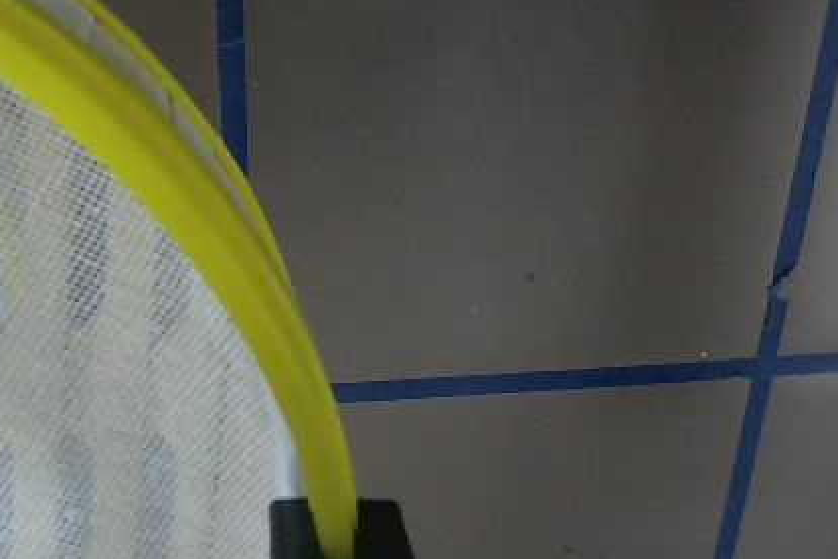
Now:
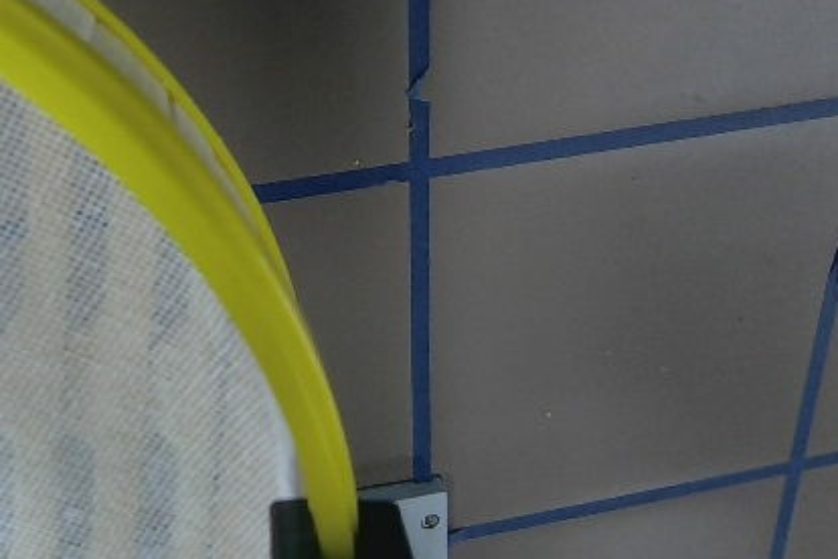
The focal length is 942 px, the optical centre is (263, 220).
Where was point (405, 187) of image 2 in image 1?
[747, 383]
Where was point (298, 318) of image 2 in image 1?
moved
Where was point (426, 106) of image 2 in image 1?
[784, 304]
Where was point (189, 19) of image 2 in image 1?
[568, 199]
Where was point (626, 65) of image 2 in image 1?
out of view
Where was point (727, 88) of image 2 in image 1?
out of view
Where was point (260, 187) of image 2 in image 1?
[601, 370]
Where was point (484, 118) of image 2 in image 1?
out of view
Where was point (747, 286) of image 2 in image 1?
out of view
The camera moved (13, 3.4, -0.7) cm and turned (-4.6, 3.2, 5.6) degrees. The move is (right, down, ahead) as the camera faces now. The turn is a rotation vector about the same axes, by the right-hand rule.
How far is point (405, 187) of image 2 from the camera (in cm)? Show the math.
Match in image 1: (747, 383)
Lens distortion: small
With the camera's turn undone = (747, 383) rotated by (4.6, -3.2, -5.6) degrees = (688, 259)
Parallax in x = 688 - 405 = 283 px
Pixels from centre = 688 - 263 = 425 px
Depth = (focal length * move right - pixels from centre * move ahead) / parallax = (942 * 13 - 425 * (-0.7)) / 283 = (12246 - (-297.5)) / 283 = 12543.5 / 283 = 44.3 cm
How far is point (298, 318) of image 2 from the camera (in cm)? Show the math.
Match in image 1: it moved, so can't triangulate
Estimated depth ≈ 13.7 cm
